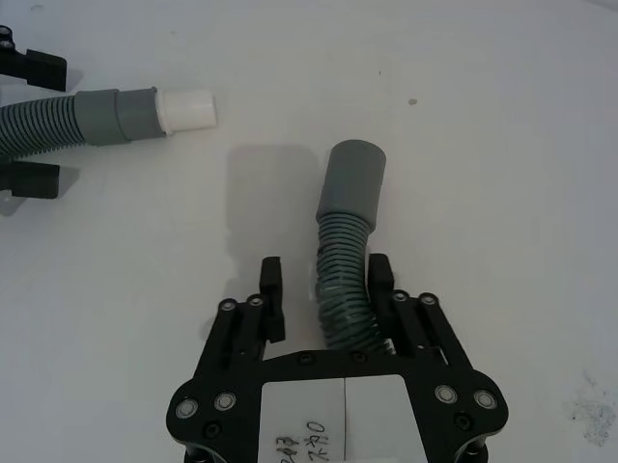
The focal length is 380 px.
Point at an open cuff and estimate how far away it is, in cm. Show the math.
Position in the image: (354, 177)
Edge pixels: (324, 179), (379, 190)
Span in the image = √((379 - 324)² + (190 - 179)²) = 56 px
Actual span ≈ 2.2 cm
Distance = focal length · actual span / span in the image = 380 · 2.2 / 56 = 14.9 cm
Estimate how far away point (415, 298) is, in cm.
13.6
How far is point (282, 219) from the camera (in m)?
0.170
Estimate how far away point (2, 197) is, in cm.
17.0
